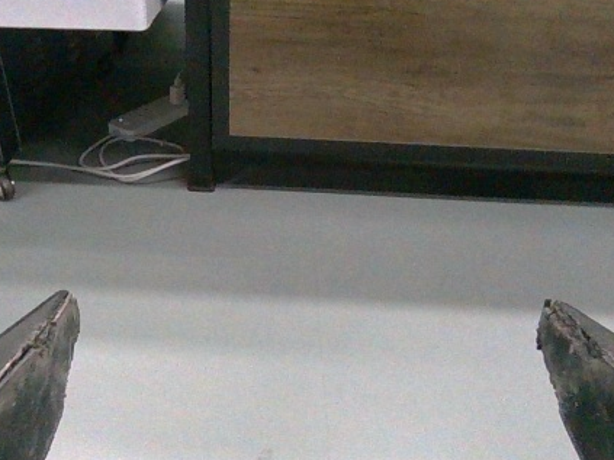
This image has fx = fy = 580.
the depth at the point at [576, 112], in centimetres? 99
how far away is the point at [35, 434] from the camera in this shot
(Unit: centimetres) 8
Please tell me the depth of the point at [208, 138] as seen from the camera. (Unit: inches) 40
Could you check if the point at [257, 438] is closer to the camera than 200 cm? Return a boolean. True
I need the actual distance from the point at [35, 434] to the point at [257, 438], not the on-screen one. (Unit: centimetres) 64
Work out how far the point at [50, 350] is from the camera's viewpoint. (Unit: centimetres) 8
